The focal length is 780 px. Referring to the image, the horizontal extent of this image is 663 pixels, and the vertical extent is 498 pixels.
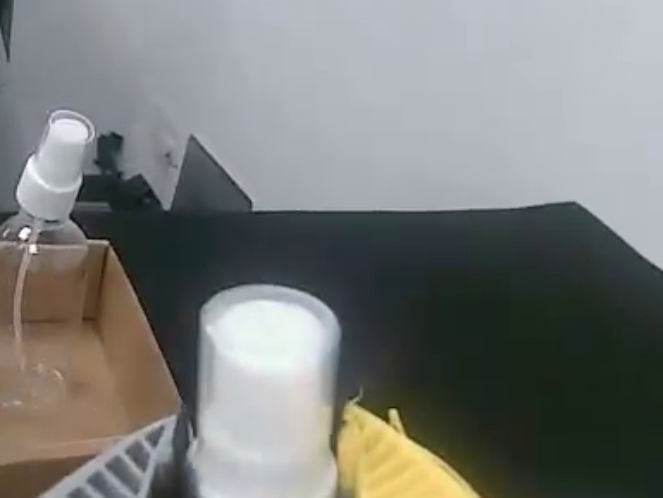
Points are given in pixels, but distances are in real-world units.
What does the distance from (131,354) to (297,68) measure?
3.243 ft

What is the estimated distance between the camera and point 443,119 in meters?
1.077

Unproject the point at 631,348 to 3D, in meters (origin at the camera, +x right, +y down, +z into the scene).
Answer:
(0.230, 0.078, 0.622)

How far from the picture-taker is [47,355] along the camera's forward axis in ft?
1.325

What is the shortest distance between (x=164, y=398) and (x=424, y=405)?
0.594 ft

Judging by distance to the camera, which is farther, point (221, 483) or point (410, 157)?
point (410, 157)

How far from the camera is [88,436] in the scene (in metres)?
0.372

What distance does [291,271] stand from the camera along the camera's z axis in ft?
1.872

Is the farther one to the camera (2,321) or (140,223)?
(140,223)

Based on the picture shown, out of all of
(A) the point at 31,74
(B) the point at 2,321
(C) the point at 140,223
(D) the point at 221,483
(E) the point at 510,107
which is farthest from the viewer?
(A) the point at 31,74

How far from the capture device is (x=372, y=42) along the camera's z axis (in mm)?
1172

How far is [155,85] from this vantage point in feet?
5.579

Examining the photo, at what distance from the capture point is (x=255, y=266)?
0.563 m

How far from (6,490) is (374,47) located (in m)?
0.978

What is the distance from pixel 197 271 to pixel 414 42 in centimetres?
68.3

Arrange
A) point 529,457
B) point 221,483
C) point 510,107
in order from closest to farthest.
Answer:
point 221,483
point 529,457
point 510,107

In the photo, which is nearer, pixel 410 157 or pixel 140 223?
pixel 140 223

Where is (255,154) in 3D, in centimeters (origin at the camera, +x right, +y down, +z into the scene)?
(-13.8, -17.2, 142.5)

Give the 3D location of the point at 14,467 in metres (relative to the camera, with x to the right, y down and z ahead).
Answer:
(-0.122, 0.084, 0.290)

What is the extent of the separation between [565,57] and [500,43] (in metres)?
0.097

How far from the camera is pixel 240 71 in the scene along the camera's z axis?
4.732ft

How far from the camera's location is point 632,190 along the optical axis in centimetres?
87.7

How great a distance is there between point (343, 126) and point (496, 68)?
0.968 feet
